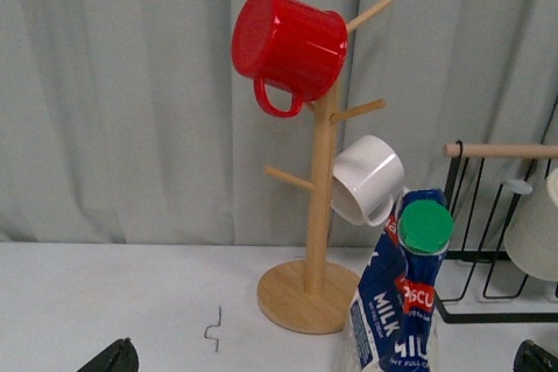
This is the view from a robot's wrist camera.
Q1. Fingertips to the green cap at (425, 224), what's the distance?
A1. approx 188 mm

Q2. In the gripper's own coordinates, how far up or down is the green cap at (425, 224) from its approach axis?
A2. down by 54 mm

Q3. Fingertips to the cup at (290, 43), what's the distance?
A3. approx 299 mm

